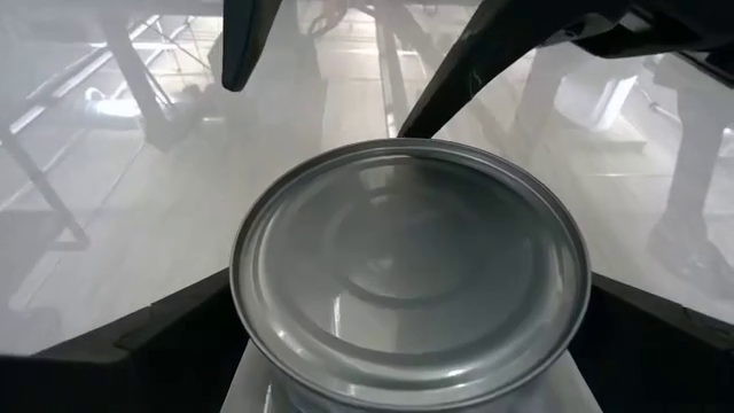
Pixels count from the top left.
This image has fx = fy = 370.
Tell me how far the end effector's fingertips are from the silver-topped tin seen at column 410, row 270. In inches, please. Reply in plain English.

0.9 in.

